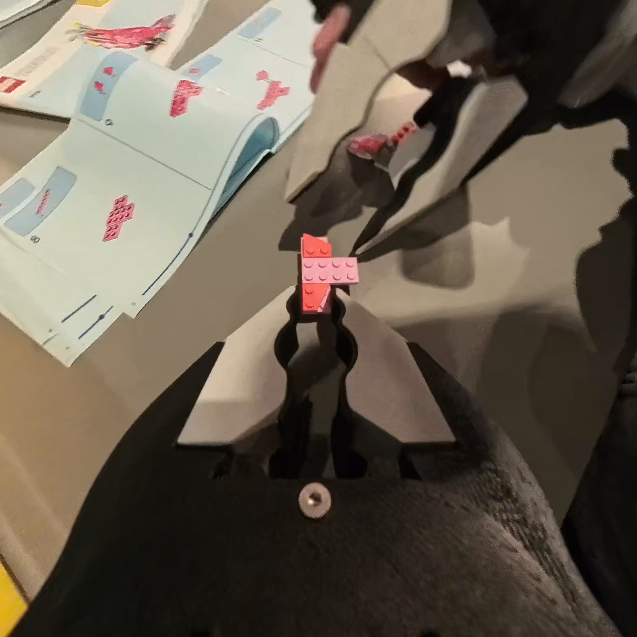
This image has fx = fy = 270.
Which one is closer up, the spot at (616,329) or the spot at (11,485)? The spot at (11,485)
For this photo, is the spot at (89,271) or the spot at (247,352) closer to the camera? The spot at (247,352)
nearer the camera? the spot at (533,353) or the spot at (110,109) The spot at (533,353)
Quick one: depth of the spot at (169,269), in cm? 17.2cm
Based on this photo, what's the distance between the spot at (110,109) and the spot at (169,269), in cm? 12.0cm
